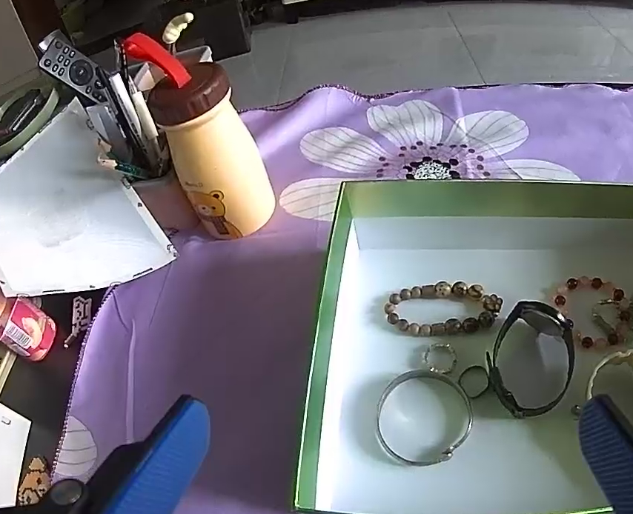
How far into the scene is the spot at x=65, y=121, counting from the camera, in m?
About 0.377 metres

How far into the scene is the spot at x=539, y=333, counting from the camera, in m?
About 0.276 metres

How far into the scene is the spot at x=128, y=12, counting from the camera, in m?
About 2.373 metres

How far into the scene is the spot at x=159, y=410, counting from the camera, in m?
About 0.302 metres

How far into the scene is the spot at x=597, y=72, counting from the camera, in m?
About 1.183 metres

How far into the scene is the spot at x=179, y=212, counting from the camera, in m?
About 0.385 metres

